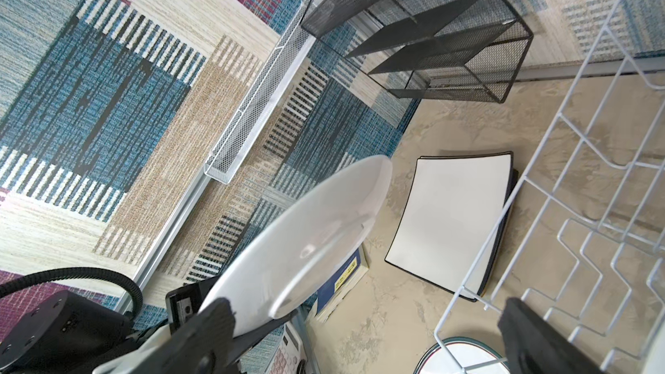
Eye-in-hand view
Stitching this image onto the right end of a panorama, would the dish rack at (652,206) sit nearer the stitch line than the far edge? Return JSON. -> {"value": "no"}
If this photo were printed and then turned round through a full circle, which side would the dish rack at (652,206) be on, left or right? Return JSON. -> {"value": "right"}
